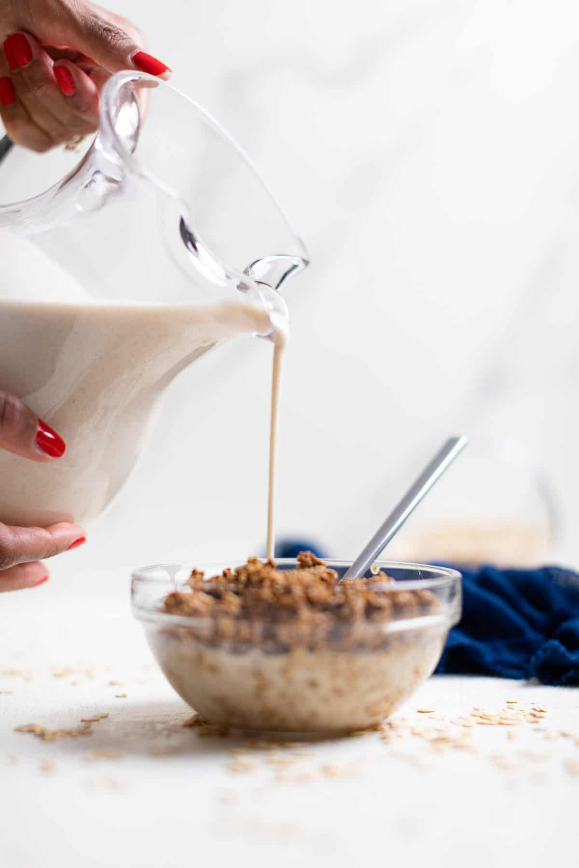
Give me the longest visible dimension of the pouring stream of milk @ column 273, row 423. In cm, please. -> 10.7 cm
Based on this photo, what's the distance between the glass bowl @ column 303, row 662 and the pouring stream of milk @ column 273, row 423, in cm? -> 13.4 cm
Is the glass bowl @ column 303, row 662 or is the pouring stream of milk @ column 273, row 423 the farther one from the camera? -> The pouring stream of milk
